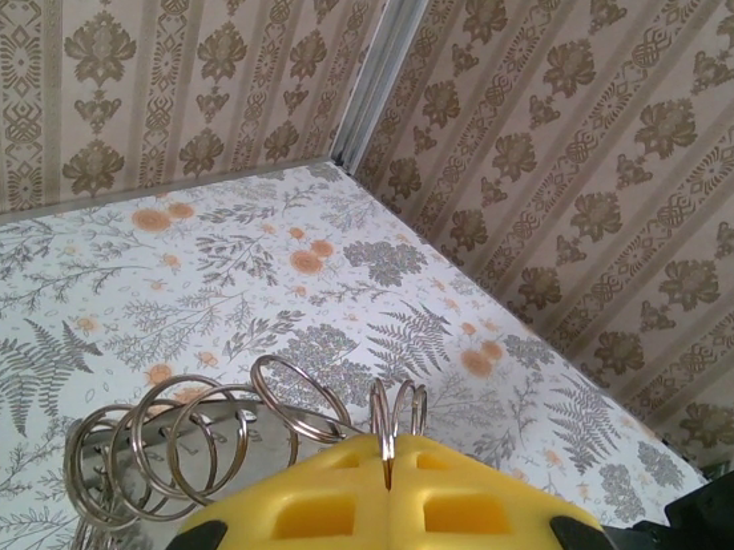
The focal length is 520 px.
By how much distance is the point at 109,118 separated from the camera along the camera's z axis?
1.833 feet

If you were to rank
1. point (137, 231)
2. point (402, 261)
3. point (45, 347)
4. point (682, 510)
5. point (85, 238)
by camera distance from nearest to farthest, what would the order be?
point (682, 510), point (45, 347), point (85, 238), point (137, 231), point (402, 261)

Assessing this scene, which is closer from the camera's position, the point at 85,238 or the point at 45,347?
the point at 45,347

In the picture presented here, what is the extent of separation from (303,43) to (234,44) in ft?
0.365

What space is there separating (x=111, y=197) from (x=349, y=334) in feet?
1.049

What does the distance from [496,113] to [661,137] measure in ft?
0.715

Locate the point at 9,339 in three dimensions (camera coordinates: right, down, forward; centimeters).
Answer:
(-29.0, 5.2, 42.4)

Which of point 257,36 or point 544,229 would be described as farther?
point 544,229

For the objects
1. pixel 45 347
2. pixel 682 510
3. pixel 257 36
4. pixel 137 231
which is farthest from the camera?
pixel 257 36

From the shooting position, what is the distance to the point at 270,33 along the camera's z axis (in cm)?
63.8

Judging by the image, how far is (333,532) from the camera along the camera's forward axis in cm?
7.2

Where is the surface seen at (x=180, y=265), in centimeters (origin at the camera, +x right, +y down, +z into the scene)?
(-19.9, -1.1, 55.6)

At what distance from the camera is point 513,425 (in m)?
0.565

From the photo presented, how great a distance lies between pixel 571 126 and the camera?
2.205 feet

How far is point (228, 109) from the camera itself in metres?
0.669

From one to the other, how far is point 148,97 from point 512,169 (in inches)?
19.02

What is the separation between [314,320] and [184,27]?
34.3 cm

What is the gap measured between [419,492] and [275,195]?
675 millimetres

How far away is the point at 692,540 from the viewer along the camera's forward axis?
9.26 inches

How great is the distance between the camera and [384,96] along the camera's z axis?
835 millimetres

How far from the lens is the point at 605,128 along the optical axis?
0.645m

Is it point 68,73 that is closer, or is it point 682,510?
point 682,510

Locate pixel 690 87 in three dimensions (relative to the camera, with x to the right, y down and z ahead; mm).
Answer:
(370, -215, 577)
